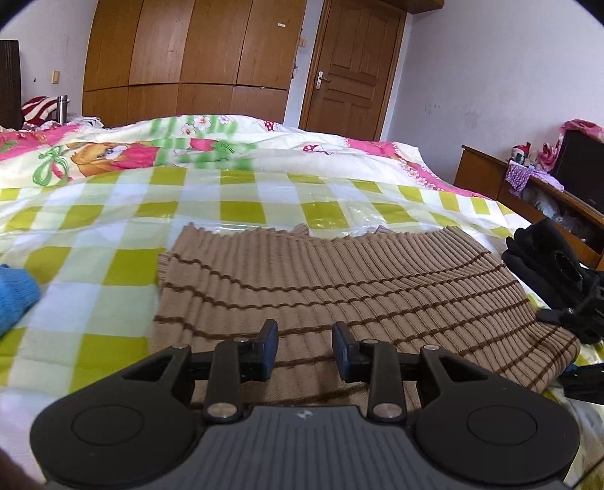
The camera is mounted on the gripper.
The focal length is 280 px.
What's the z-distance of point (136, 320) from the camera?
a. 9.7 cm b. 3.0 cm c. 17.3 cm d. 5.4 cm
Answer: c
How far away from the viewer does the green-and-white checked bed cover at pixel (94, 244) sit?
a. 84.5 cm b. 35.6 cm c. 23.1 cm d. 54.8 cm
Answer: c
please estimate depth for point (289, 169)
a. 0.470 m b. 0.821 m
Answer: a
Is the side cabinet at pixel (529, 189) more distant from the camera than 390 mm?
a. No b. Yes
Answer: b
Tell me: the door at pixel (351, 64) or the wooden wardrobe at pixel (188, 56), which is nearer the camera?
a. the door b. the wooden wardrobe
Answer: b
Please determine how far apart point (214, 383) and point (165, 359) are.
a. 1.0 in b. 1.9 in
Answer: a
